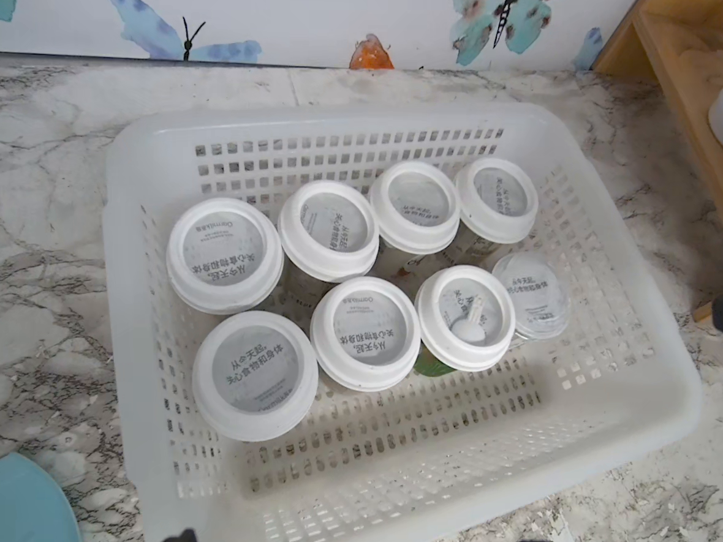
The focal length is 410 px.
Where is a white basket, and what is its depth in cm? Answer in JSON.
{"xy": [399, 465], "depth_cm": 31.4}
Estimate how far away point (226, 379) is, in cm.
22.9
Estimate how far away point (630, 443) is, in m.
0.253
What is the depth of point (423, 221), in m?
0.305
